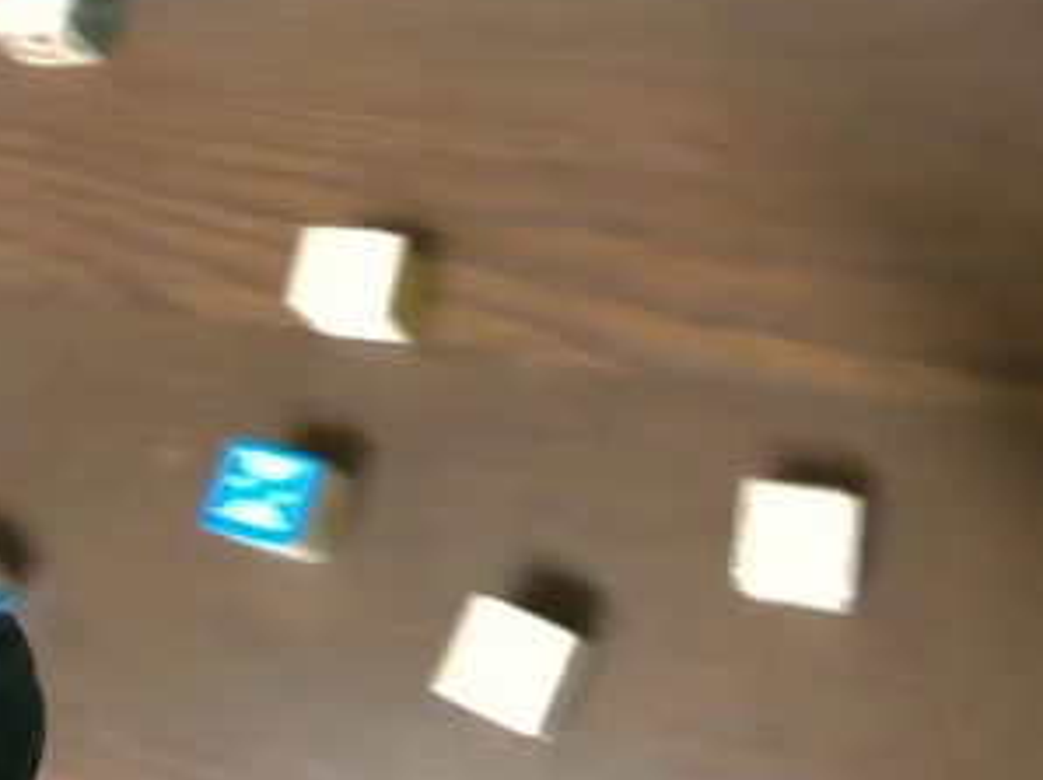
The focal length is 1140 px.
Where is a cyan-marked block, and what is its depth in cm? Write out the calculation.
Pixel: (281, 494)
Endpoints: (215, 477), (344, 520)
Apparent size = √((344 - 215)² + (520 - 477)²) = 136 px
Real size ≈ 4.4 cm
Depth = focal length × real size / apparent size = 1140 × 4.4 / 136 = 36.9 cm
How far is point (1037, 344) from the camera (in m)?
0.363
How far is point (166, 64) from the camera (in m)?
0.469
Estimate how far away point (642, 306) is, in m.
0.391
